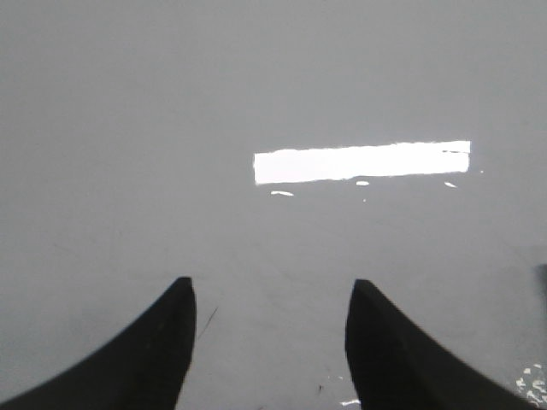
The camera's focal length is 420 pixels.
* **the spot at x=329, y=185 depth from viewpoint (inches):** 10.3
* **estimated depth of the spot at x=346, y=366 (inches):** 8.8
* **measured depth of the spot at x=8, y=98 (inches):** 10.1
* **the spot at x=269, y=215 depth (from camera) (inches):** 9.9
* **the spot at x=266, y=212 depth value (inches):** 9.9
